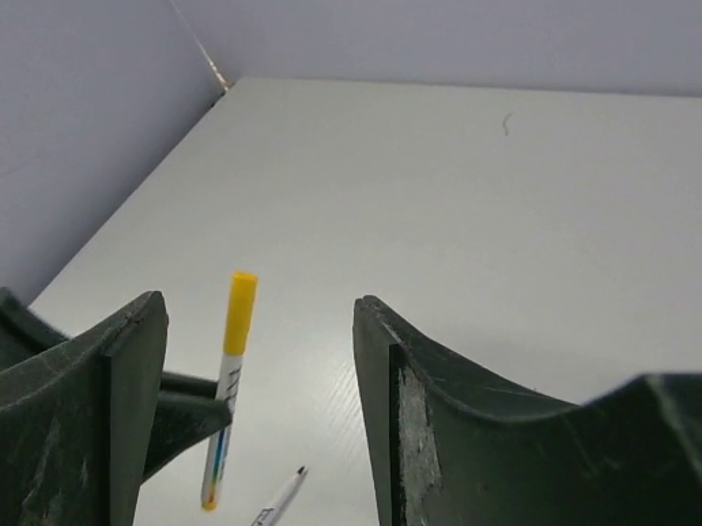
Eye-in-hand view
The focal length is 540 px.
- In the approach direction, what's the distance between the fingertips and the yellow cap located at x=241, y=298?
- 2.0 inches
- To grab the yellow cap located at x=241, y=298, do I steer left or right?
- left
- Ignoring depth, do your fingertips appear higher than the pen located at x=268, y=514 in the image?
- yes
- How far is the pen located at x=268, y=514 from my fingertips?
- 12.6 inches
